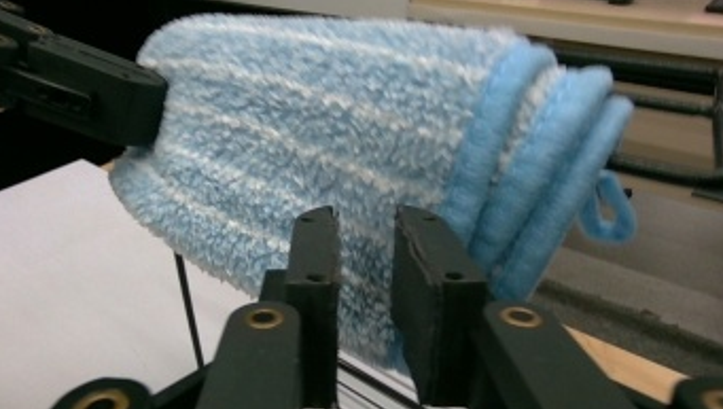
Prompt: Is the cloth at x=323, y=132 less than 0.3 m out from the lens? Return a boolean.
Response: true

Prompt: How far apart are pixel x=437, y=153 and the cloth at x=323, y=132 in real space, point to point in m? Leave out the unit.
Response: 0.034

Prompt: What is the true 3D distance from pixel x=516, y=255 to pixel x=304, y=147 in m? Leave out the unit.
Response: 0.069

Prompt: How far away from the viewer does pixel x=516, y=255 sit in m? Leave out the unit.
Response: 0.132

